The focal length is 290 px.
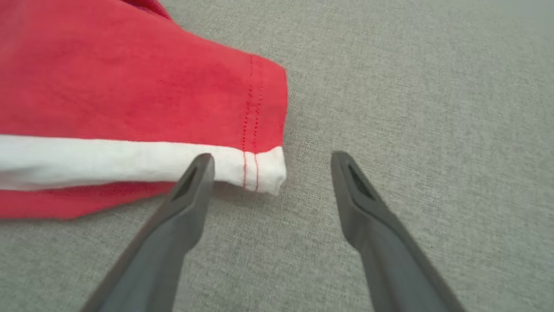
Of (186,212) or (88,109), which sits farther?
(88,109)

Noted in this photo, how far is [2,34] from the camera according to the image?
117 mm

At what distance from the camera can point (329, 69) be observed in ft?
0.655

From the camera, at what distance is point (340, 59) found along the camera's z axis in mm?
206

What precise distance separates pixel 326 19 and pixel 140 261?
230 millimetres

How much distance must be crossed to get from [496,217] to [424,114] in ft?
0.221

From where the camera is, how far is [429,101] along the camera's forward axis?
19.0 cm

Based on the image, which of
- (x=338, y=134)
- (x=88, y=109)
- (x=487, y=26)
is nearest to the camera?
(x=88, y=109)

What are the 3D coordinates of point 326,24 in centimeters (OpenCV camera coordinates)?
(4.0, -10.6, 23.2)

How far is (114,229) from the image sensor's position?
0.438ft

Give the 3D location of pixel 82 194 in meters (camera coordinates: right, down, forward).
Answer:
(-0.086, 0.017, 0.125)

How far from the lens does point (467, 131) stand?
178mm

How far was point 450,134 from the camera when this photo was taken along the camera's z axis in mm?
176

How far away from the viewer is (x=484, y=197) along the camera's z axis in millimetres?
155

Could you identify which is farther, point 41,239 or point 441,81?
point 441,81

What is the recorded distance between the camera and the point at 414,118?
7.11 inches

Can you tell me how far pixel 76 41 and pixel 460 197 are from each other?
195 mm

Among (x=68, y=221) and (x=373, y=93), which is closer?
(x=68, y=221)

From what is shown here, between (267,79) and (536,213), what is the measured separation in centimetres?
15.1

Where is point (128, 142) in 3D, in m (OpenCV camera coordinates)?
(-0.060, -0.006, 0.116)

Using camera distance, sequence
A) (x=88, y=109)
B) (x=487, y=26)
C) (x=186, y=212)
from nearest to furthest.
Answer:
(x=186, y=212) → (x=88, y=109) → (x=487, y=26)

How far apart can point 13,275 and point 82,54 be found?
0.102 meters

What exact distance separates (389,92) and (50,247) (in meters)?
0.204
